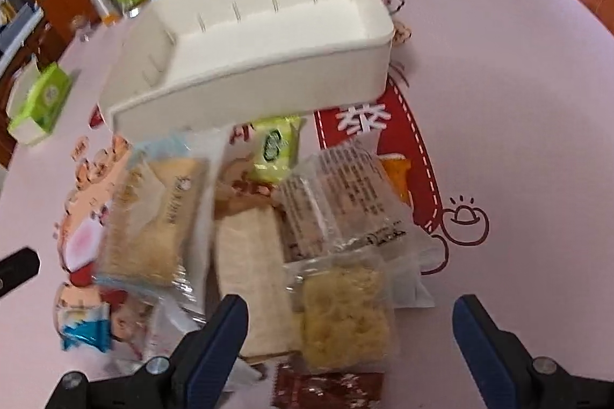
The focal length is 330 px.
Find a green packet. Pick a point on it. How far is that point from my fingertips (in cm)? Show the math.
Where the fingertips would meet: pixel (353, 301), depth ≈ 12.9 cm
Green packet: pixel (275, 154), depth ≈ 29.0 cm
Forward = object depth - fingertip depth = 29.0 - 12.9 = 16.1 cm
Right of the fingertips ≈ -6.9 cm
Down from the fingertips ≈ -8.7 cm
Straight-line distance = sqrt(forward^2 + right^2 + down^2) = sqrt(16.1^2 + (-6.9)^2 + (-8.7)^2) = 19.6 cm
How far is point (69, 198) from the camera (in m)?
0.317
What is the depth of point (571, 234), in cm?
25.2
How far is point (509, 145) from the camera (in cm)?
29.4
